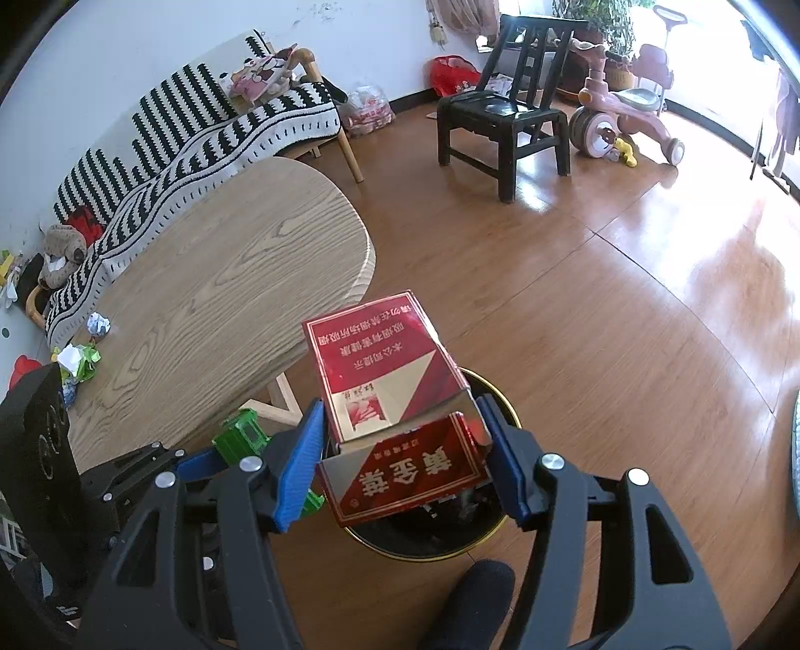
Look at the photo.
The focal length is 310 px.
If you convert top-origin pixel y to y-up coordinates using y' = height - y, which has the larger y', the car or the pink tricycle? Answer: The pink tricycle.
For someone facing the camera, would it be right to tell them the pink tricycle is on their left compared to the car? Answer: Yes.
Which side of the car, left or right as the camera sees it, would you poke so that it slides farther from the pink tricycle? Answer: Right.
